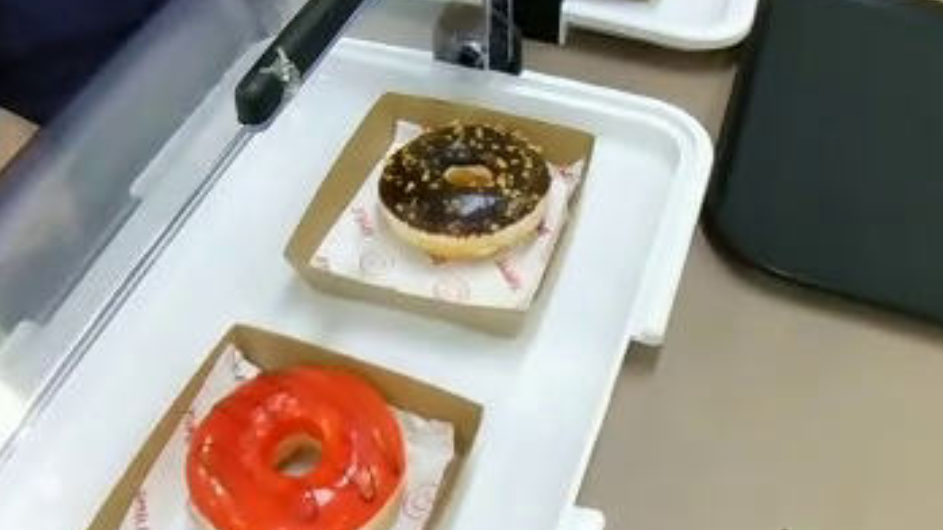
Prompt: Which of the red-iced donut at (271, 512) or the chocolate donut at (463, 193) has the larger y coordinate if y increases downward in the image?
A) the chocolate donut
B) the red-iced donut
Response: B)

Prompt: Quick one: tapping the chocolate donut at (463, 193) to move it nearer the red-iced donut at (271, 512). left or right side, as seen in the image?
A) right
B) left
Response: A)

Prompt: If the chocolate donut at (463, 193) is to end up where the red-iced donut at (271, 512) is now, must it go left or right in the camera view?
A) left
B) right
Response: A)

